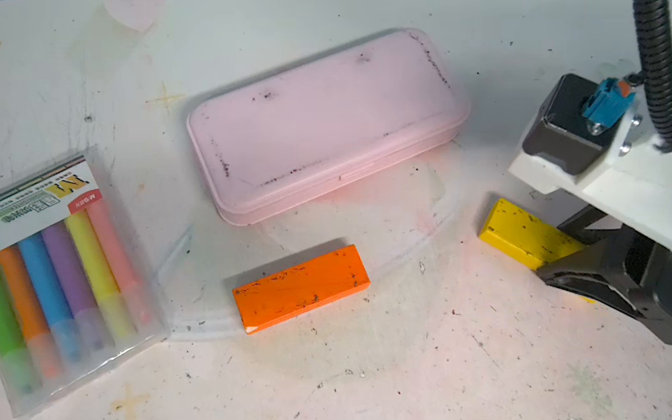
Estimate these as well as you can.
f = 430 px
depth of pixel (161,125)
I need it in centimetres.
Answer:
The depth is 33.3 cm.
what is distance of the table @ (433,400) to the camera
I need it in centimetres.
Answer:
27.9 cm or so.
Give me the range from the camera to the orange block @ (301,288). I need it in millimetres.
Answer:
About 282 mm.
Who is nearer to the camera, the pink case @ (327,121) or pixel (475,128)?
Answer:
Closer: the pink case @ (327,121)
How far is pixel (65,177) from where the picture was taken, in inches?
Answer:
Looks like 11.4 in.
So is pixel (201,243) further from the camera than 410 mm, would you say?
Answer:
no
